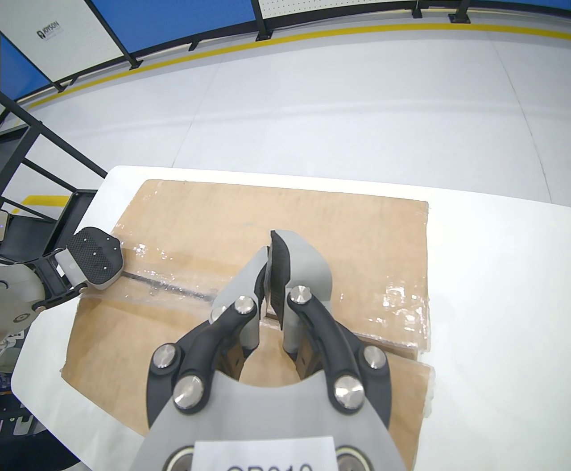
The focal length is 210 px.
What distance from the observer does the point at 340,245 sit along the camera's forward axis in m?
0.180

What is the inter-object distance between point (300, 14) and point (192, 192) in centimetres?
220.6

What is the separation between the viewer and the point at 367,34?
151.6cm

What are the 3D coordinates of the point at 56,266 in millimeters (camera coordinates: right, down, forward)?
(-209, 29, 198)

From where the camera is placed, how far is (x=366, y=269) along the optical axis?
167 mm

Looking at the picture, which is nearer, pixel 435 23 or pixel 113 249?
pixel 113 249

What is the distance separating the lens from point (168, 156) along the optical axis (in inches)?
56.97

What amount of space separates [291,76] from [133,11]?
5.145 ft

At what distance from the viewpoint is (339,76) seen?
140.7 cm

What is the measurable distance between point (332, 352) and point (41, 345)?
0.618 meters

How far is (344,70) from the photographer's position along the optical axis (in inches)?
55.91

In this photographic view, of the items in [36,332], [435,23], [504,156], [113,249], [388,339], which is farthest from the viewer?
[435,23]

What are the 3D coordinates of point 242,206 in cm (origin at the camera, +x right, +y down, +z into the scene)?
(-3.6, -2.8, 22.2)

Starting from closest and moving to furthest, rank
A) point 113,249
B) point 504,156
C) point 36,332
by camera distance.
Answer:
point 113,249, point 36,332, point 504,156

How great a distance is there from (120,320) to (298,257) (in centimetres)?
19.5

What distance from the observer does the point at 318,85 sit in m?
1.413

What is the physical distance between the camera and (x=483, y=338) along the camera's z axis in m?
0.257

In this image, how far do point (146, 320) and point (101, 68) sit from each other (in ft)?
10.718

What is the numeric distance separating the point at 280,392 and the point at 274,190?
0.601 feet

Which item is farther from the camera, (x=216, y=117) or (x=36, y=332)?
(x=216, y=117)

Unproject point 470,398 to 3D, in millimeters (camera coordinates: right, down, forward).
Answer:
(235, 196, 239)

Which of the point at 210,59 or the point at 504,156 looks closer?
the point at 504,156

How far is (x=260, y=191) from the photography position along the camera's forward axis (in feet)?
0.739
